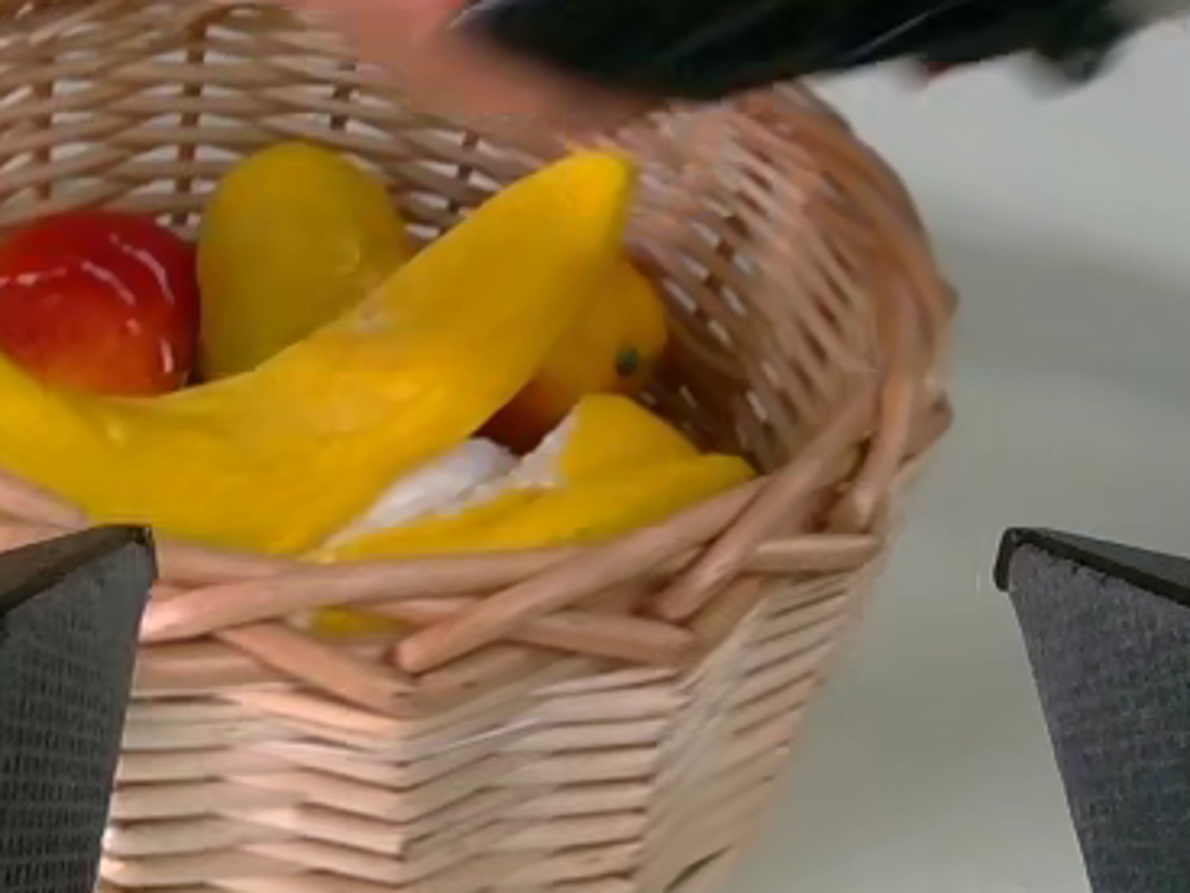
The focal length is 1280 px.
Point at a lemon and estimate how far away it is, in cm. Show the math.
Position in the image: (286, 250)
Opposite edges: (202, 291), (384, 185)
Size in pixels = √((384 − 202)² + (291 − 185)²) = 211 px
Physical size ≈ 4.5 cm
Distance from the camera = focal length × physical size / size in pixels = 1280 × 4.5 / 211 = 27.3 cm
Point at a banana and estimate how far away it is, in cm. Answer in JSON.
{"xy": [273, 393], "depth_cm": 21.7}
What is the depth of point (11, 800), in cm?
7.5
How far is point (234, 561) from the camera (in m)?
0.14
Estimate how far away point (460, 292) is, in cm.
22.9
